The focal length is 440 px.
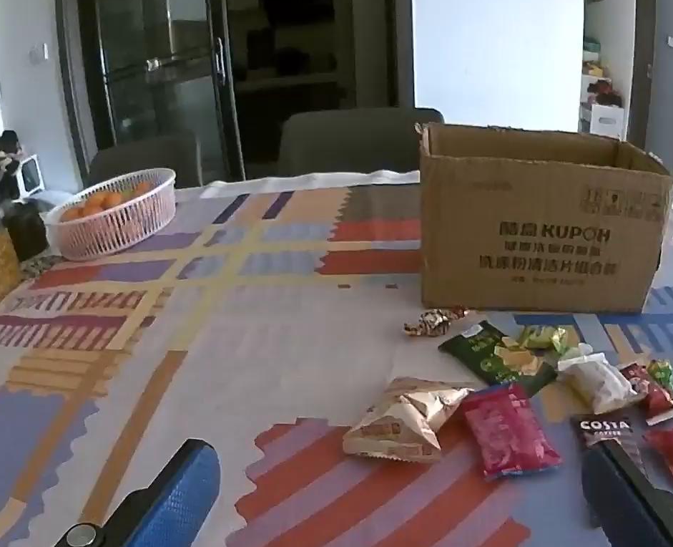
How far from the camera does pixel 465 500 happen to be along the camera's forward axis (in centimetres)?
23.2

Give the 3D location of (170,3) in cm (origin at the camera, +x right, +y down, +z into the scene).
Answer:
(-73.9, -114.4, 152.0)

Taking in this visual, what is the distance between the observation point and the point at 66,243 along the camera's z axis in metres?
0.63

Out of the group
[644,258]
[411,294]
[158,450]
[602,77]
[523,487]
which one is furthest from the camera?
[602,77]

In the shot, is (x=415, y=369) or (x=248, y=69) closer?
(x=415, y=369)

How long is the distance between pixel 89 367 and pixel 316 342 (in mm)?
240

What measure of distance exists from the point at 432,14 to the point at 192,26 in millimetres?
966

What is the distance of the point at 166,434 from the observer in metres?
0.31

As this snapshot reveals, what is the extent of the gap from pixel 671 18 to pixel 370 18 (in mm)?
2717

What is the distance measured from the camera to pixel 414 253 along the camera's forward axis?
1.715 feet

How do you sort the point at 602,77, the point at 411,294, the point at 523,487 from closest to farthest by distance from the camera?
the point at 523,487
the point at 411,294
the point at 602,77

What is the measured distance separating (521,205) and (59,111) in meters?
2.15

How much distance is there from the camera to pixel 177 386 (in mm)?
356

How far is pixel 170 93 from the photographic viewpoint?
172.9cm

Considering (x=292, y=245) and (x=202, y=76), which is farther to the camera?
(x=202, y=76)

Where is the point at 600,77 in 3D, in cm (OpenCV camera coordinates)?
(224.0, -181.8, 310.7)

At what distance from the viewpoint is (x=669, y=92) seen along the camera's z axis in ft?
8.26

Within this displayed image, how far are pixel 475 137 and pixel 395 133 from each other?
493mm

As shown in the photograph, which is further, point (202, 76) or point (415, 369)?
point (202, 76)

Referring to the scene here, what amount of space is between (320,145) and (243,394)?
2.372ft

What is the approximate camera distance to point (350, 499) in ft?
0.81

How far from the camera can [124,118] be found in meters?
1.82

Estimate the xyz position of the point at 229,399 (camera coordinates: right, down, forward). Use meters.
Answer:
(-0.088, 0.099, 0.338)
